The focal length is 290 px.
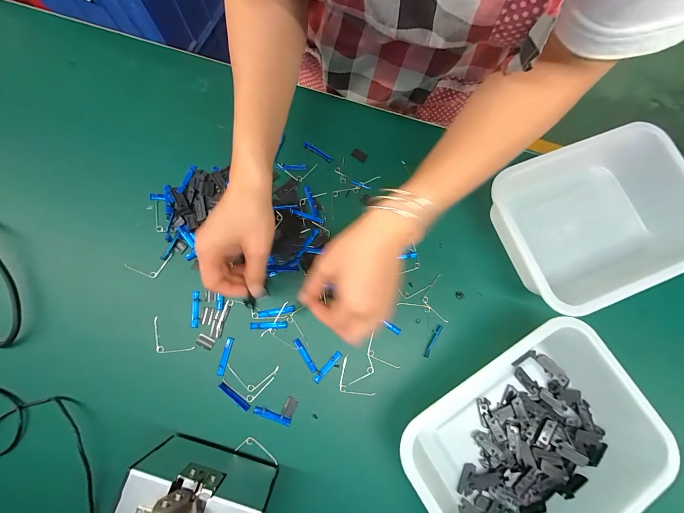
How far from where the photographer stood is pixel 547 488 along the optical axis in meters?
0.32

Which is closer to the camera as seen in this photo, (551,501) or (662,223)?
(551,501)

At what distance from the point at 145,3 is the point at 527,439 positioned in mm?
1233

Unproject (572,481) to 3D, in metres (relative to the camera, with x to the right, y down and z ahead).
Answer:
(0.255, 0.248, 0.321)

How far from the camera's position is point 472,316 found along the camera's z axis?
0.37 meters

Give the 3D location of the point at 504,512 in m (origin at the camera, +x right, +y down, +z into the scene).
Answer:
(0.181, 0.286, 0.325)

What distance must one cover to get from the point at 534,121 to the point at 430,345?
0.852 feet

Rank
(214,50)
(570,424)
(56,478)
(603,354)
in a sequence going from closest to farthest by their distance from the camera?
(603,354) → (570,424) → (56,478) → (214,50)

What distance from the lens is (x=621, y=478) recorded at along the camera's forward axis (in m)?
0.30

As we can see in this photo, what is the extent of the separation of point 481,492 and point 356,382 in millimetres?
182

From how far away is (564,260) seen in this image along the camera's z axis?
15.66 inches

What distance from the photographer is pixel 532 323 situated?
0.35 metres

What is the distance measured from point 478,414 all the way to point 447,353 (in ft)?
0.26

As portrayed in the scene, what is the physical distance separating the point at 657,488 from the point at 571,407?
8.6 cm

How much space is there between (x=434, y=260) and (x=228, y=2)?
0.36 m

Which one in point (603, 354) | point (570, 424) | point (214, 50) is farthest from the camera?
point (214, 50)

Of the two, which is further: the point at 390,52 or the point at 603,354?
the point at 390,52

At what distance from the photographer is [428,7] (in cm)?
22.6

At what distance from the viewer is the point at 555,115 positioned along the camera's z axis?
0.25 metres

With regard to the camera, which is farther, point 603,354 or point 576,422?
point 576,422

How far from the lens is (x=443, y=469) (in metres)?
0.34

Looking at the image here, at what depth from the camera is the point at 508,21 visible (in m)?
0.20

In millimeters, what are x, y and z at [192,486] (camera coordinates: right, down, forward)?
(-135, 208, 263)
